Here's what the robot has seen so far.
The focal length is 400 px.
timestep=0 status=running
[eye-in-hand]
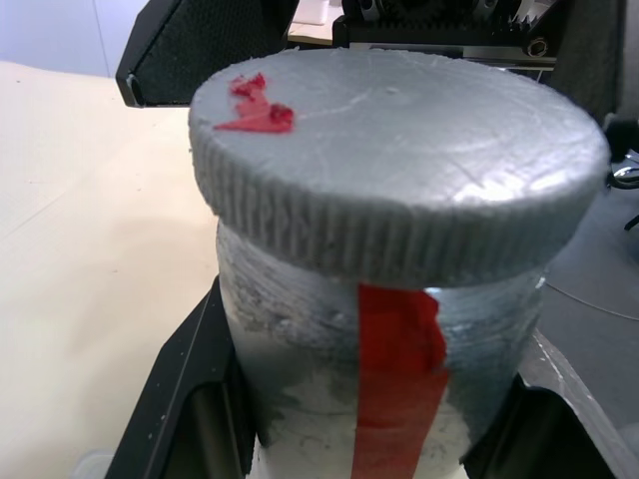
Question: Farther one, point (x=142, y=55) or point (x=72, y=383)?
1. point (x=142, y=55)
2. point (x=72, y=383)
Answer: 2

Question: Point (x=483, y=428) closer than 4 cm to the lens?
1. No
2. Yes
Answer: 1

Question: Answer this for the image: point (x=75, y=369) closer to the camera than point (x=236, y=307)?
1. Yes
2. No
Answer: 2

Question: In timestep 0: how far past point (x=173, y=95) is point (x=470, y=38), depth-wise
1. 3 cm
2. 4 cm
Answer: 1

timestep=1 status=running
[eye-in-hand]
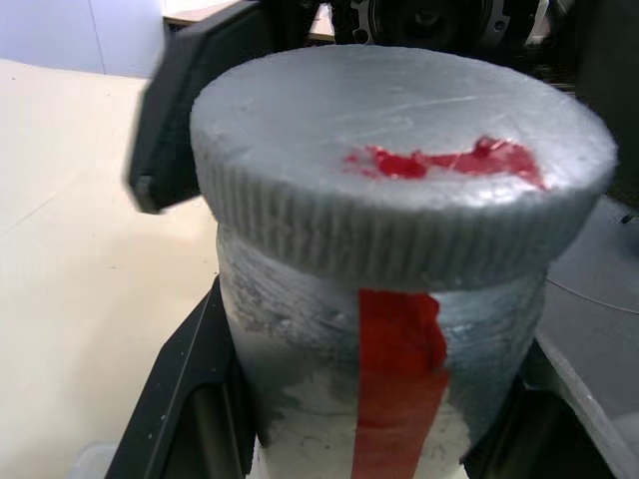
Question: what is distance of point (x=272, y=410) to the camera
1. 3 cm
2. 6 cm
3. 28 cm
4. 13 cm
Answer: 2

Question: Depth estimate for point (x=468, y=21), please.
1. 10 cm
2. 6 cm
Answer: 1

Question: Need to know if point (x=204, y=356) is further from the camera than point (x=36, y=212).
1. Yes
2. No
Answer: 2

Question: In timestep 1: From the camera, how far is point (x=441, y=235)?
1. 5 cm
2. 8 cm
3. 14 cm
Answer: 1

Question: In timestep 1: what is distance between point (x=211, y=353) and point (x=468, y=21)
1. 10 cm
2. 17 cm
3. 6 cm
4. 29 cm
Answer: 1

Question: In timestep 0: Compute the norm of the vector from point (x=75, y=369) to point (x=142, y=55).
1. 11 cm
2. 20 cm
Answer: 2

